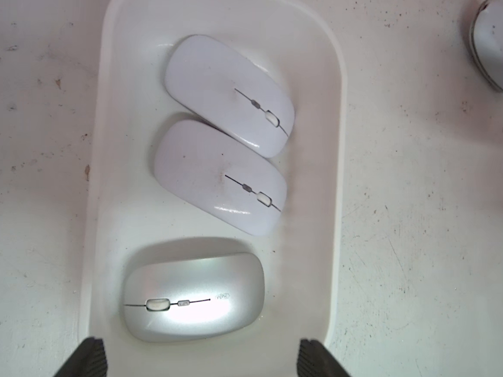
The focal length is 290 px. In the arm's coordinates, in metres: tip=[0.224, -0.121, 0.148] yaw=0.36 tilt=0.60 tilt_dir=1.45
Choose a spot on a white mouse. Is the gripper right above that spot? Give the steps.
White mouse: pixel (215, 81)
Spot straight below the gripper: (162, 278)
Error right in the picture: about 0.037 m
Error up in the picture: about 0.136 m
Picture right, in the arm's axes = (cos(yaw), sin(yaw)) = (cos(0.36), sin(0.36)) = (0.936, 0.352)
Picture up, in the arm's axes = (-sin(yaw), cos(yaw)) = (-0.352, 0.936)
Move = error right * picture right + error up * picture up = 0.037 * (0.936, 0.352) + 0.136 * (-0.352, 0.936) = (-0.013, 0.140) m
Target = tip + move = (0.224, -0.121) + (-0.013, 0.140) = (0.211, 0.019) m
Length of the move = sqrt((-0.013)^2 + 0.140^2) = 0.141 m
Lined up (within 0.02 m)? 0.141 >= 0.02, so no
